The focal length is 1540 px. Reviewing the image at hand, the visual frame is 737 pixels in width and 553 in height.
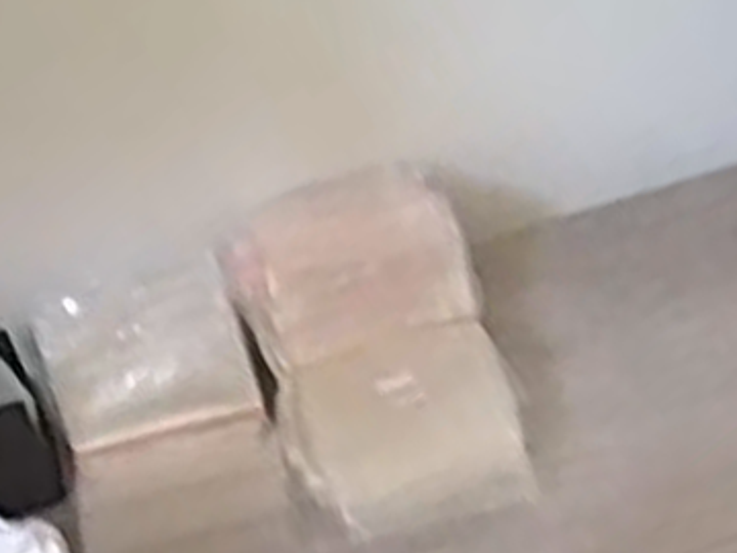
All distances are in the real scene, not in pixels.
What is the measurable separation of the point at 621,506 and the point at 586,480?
0.023 m

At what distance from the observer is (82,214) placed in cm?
92.4

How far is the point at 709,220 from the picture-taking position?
90.8 centimetres

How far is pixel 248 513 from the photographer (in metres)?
0.790

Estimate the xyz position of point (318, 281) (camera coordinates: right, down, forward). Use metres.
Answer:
(-0.026, 0.003, 0.811)

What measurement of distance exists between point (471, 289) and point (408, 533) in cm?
14.6

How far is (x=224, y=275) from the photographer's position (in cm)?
83.5

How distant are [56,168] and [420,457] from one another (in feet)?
0.962

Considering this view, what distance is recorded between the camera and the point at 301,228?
81.6 cm

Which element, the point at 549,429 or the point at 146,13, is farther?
the point at 146,13

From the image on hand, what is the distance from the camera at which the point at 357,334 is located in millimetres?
806

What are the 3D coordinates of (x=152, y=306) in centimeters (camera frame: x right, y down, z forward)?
(-11.4, 1.6, 82.9)

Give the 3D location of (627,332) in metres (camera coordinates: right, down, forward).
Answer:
(0.145, 0.032, 0.858)

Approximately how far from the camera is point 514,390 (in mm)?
807

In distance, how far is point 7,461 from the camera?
79.5 cm

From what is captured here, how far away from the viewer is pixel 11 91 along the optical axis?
0.910 m

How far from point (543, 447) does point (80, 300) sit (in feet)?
0.831

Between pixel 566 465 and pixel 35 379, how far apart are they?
28.6 cm

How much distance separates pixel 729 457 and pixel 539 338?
0.409ft

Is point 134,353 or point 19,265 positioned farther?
point 19,265
